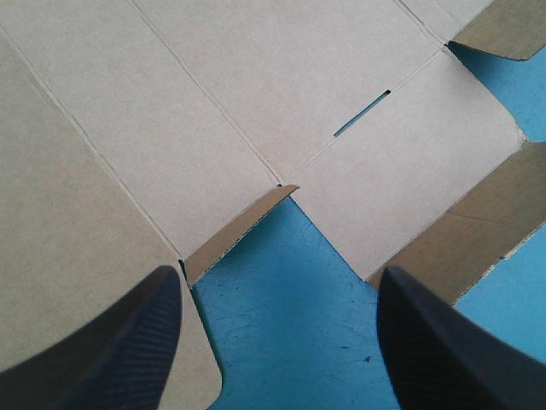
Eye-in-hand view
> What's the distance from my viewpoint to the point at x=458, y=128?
Roughly 35.3 centimeters from the viewpoint.
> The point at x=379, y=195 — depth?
Somewhere near 34.6 centimeters.
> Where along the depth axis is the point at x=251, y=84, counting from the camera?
Looks like 36.1 centimeters.
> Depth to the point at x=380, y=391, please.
The depth is 32.3 centimeters.
